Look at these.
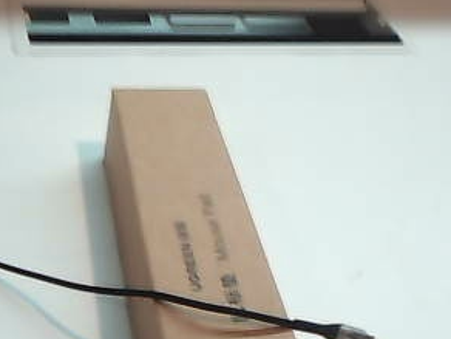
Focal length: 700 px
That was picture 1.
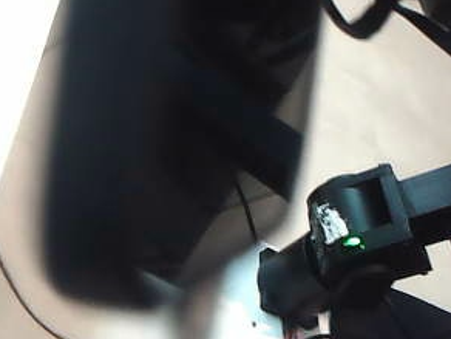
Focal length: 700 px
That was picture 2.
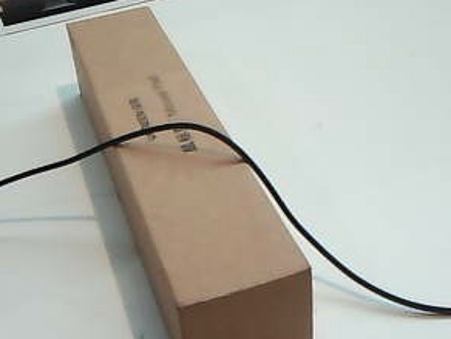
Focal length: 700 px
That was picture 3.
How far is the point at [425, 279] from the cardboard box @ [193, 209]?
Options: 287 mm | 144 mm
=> 144 mm
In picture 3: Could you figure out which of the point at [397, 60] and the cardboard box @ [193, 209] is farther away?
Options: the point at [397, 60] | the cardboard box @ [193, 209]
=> the point at [397, 60]
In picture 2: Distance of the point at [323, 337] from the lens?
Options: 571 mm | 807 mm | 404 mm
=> 571 mm
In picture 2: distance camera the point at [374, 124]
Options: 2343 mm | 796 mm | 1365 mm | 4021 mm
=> 2343 mm
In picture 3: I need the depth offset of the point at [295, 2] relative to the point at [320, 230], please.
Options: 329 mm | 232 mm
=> 232 mm
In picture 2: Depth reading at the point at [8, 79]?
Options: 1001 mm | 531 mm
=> 531 mm
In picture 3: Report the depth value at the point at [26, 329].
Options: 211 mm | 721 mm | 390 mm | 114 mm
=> 390 mm
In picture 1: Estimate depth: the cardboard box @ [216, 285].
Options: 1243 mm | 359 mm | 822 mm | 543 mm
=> 359 mm
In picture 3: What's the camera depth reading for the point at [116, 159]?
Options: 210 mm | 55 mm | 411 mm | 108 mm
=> 411 mm
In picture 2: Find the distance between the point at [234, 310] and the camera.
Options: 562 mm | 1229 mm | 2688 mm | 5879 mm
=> 562 mm
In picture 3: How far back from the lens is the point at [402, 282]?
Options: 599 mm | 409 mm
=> 409 mm
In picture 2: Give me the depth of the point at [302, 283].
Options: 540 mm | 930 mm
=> 540 mm
